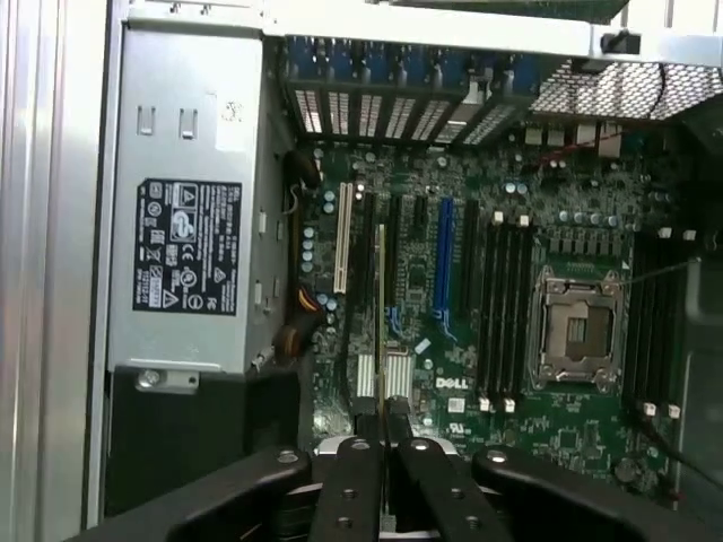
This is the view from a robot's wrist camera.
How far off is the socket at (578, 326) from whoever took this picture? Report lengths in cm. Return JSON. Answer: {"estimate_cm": 36.9}
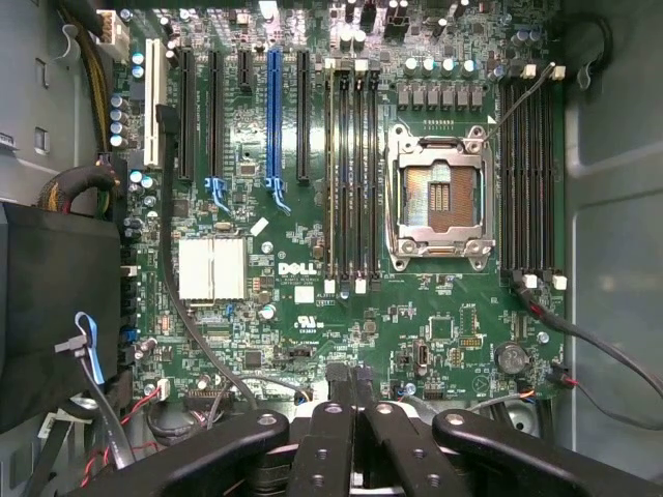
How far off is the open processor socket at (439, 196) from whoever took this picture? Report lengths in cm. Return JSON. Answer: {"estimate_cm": 28.9}
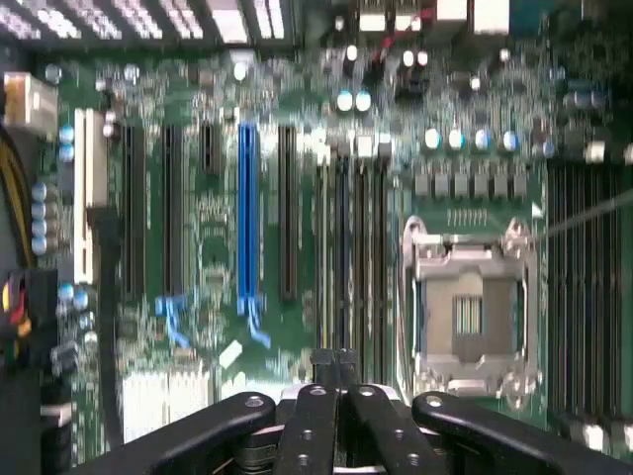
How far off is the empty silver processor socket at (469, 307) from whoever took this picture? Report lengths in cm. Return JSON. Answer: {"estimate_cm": 20.7}
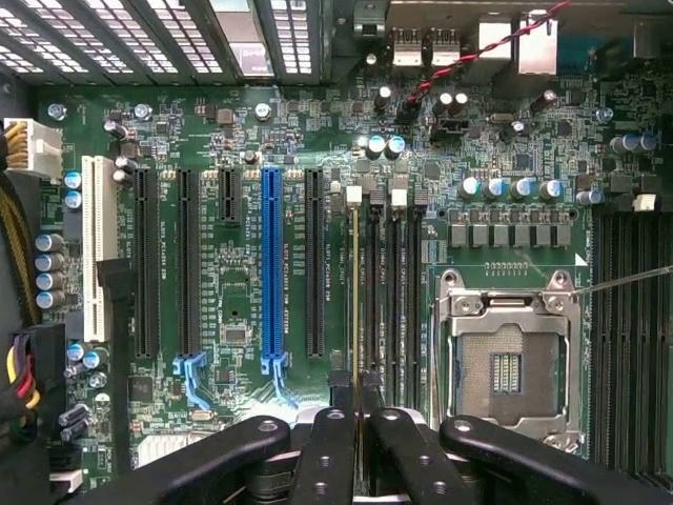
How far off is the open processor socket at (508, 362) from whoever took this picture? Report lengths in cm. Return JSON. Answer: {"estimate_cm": 20.7}
